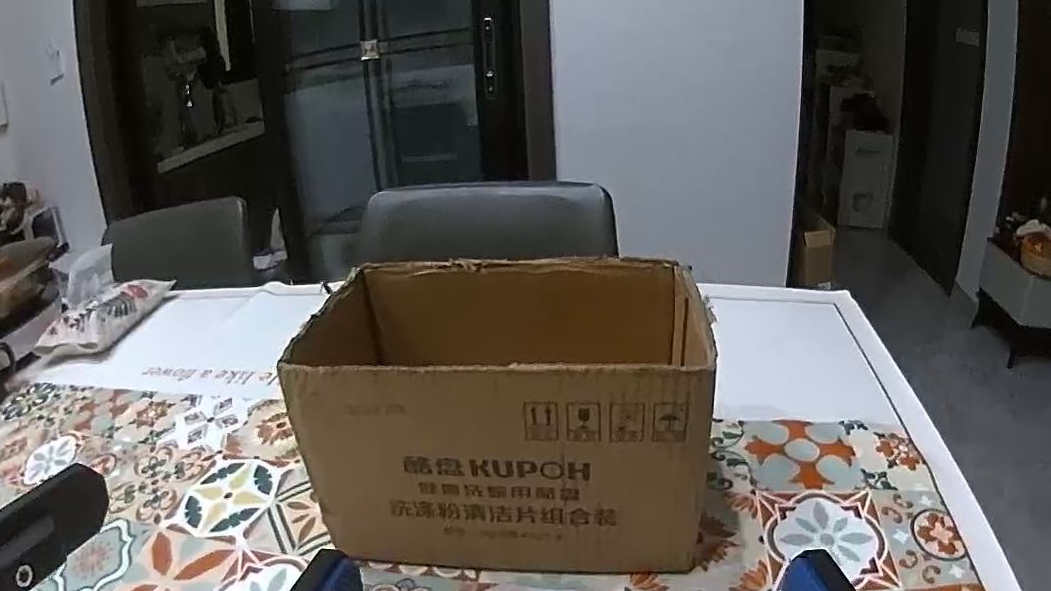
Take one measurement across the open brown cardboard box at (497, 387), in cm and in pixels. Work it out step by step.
True size ≈ 20.8 cm
Edges: (497, 258), (497, 569)
Size in pixels = 569 - 258 = 311 px
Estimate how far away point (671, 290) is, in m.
0.42
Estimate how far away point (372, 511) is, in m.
0.35
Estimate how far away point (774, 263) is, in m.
1.52
